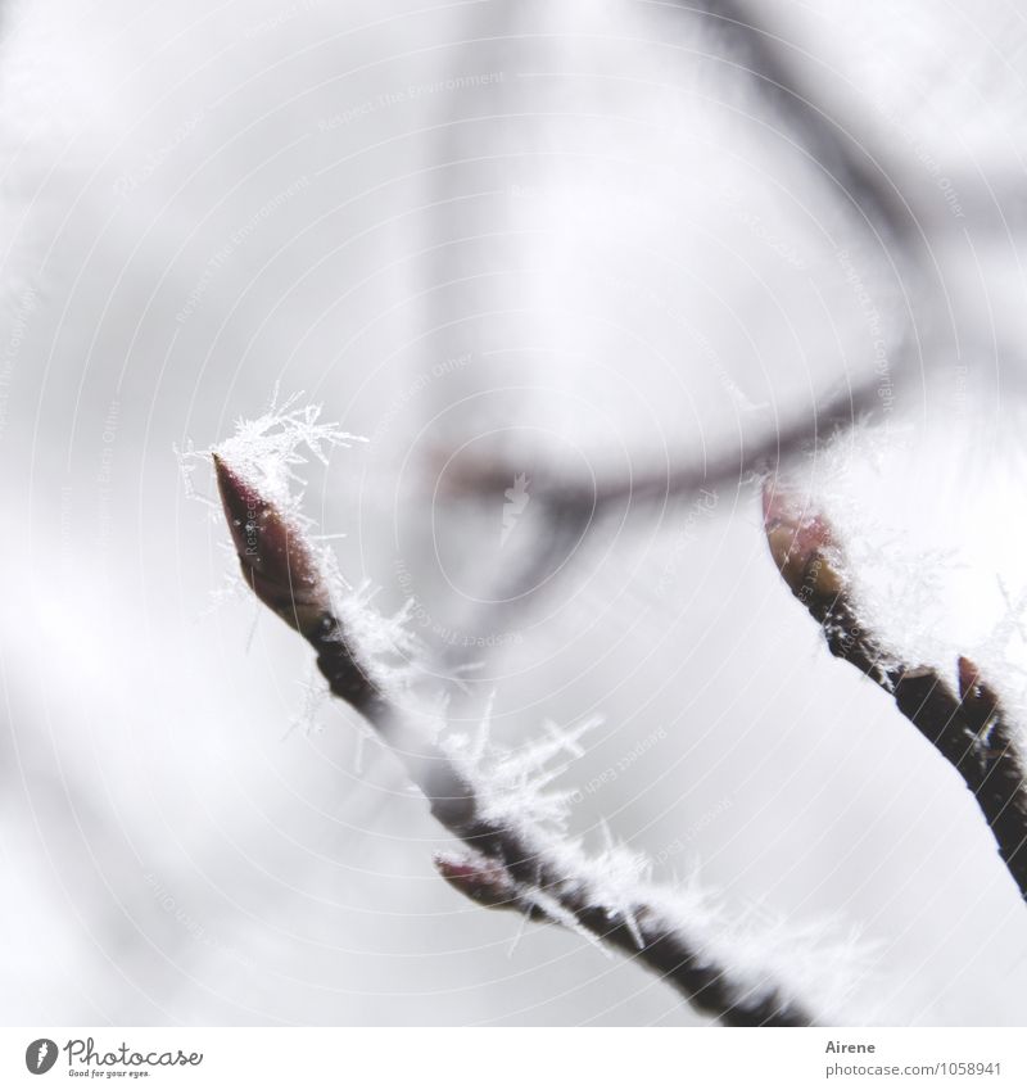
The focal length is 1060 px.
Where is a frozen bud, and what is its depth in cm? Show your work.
Position in the image: (272, 553)
Edges: (215, 455), (316, 627)
Span in pixels = sqrt((316 - 215)^2 + (627 - 455)^2) = 199 px
Physical span: about 1.1 cm
Depth = focal length * physical span / span in pixels = 1060 * 1.1 / 199 = 5.9 cm
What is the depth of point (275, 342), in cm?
6.1
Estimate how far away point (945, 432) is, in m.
0.065
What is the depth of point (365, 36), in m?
0.061
